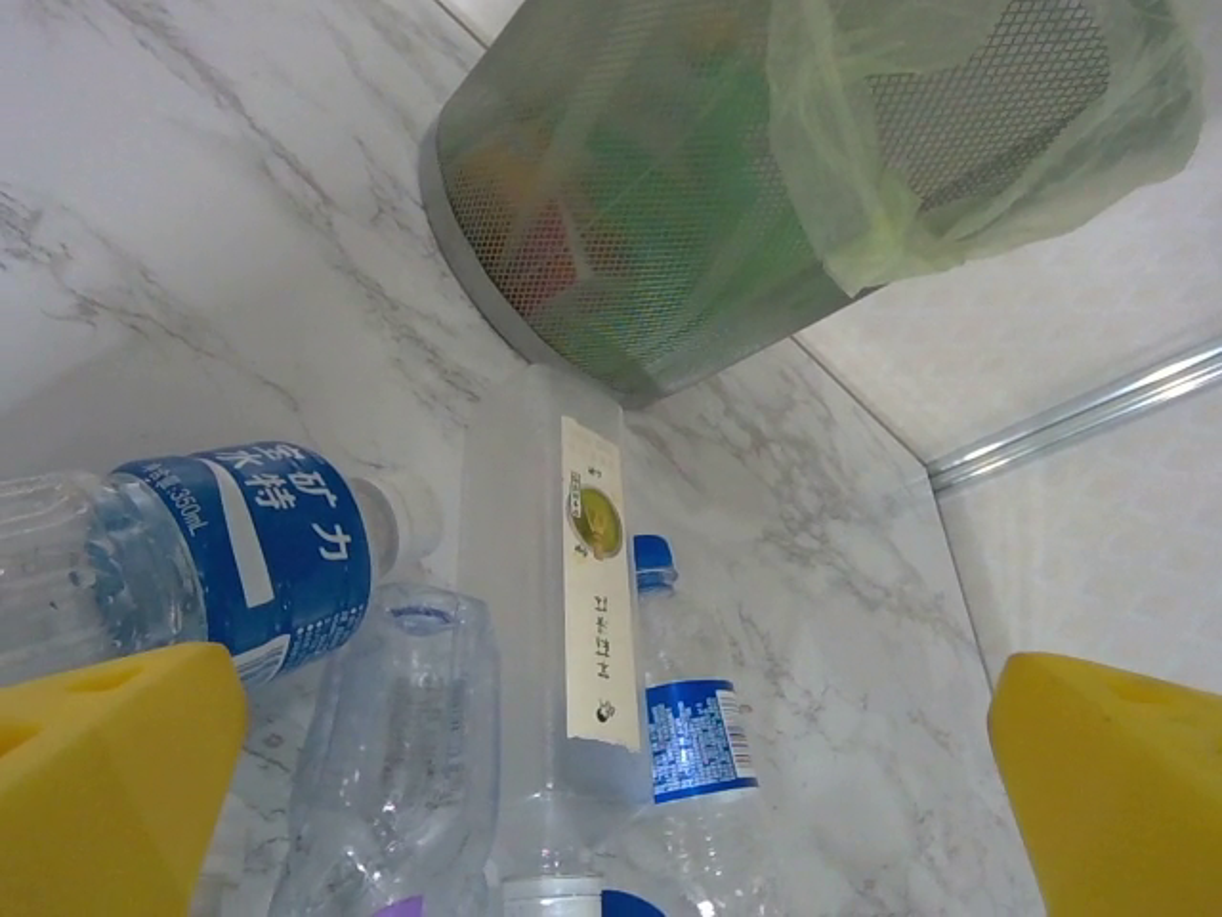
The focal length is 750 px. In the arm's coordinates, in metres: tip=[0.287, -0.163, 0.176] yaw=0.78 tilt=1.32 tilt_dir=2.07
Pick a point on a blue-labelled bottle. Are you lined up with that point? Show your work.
Blue-labelled bottle: at (249, 549)
Spot straight below the gripper: (127, 857)
Error right in the picture ≈ -0.017 m (measured parallel to the ground, though from here the point appears right of the landing spot)
Error up in the picture ≈ 0.055 m
Picture right, in the arm's axes = (cos(yaw), sin(yaw)) = (cos(0.78), sin(0.78)) = (0.711, 0.703)
Picture up, in the arm's axes = (-sin(yaw), cos(yaw)) = (-0.703, 0.711)
Move = error right · picture right + error up · picture up = -0.017 · (0.711, 0.703) + 0.055 · (-0.703, 0.711) = (-0.051, 0.027) m
Target = tip + move = (0.287, -0.163) + (-0.051, 0.027) = (0.236, -0.136) m
Length of the move = √((-0.051)² + 0.027²) = 0.058 m
Lined up (within 0.02 m)? 0.058 ≥ 0.02, so no
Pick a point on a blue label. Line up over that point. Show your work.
Blue label: at (264, 514)
Spot straight below the gripper: (127, 857)
Error right in the picture ≈ -0.017 m (measured parallel to the ground, though from here the point appears right of the landing spot)
Error up in the picture ≈ 0.064 m
Picture right, in the arm's axes = (cos(yaw), sin(yaw)) = (cos(0.78), sin(0.78)) = (0.711, 0.703)
Picture up, in the arm's axes = (-sin(yaw), cos(yaw)) = (-0.703, 0.711)
Move = error right · picture right + error up · picture up = -0.017 · (0.711, 0.703) + 0.064 · (-0.703, 0.711) = (-0.057, 0.034) m
Target = tip + move = (0.287, -0.163) + (-0.057, 0.034) = (0.230, -0.129) m
Length of the move = √((-0.057)² + 0.034²) = 0.066 m
Lined up before moving (within 0.02 m)? 0.066 ≥ 0.02, so no
